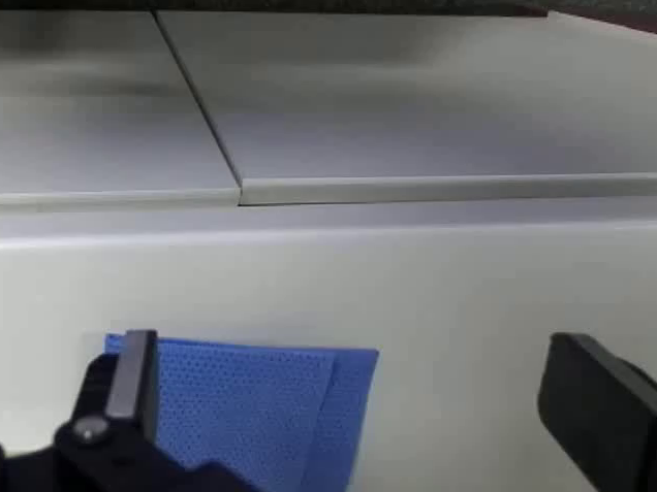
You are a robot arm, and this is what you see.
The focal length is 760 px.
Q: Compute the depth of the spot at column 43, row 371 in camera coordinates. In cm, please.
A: 33.4cm
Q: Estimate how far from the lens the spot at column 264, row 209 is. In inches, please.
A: 13.9in
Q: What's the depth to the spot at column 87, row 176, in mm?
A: 385mm
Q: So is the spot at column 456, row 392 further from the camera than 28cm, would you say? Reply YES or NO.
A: YES
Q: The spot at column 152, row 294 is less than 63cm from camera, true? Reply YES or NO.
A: YES
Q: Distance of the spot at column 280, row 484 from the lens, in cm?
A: 38.2cm
